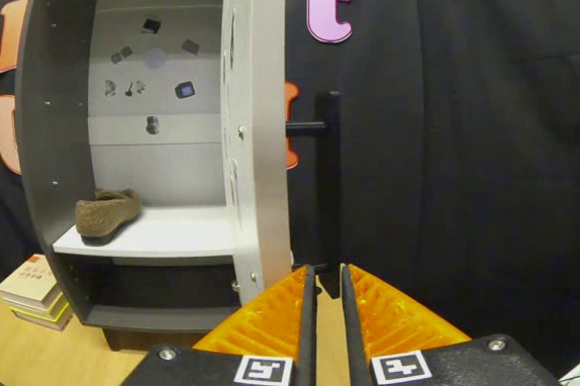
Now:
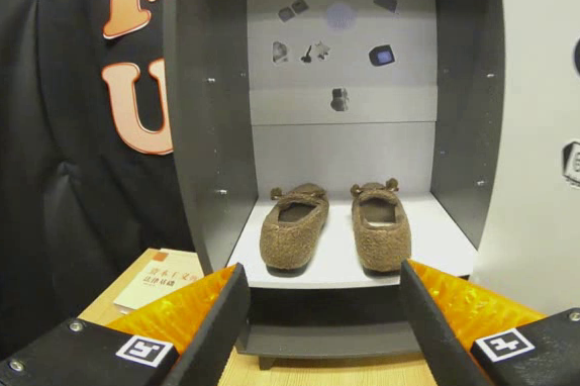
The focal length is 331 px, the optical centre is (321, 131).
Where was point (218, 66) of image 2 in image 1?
[59, 101]
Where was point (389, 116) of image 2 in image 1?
[188, 138]
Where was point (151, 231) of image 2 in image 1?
[30, 247]
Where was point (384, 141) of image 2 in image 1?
[184, 159]
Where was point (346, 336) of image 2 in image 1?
[157, 316]
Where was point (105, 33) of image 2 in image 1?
out of view
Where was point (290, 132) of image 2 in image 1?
[115, 151]
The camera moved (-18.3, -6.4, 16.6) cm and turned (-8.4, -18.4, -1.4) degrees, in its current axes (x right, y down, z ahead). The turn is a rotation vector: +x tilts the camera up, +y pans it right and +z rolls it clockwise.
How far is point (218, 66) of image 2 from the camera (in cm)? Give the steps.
Match in image 1: (59, 101)
Lens distortion: too large to triangulate
Estimated depth ≈ 41.5 cm
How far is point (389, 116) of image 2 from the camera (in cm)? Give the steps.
Match in image 1: (188, 138)
Lens distortion: too large to triangulate
Estimated depth ≈ 58.5 cm
